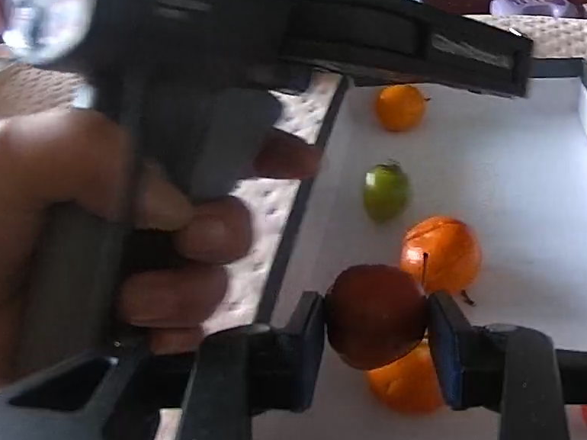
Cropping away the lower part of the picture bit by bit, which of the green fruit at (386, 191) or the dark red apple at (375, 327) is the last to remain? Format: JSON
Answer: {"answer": "the green fruit"}
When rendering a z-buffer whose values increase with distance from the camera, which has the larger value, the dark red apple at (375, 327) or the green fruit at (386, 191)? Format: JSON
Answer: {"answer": "the green fruit"}
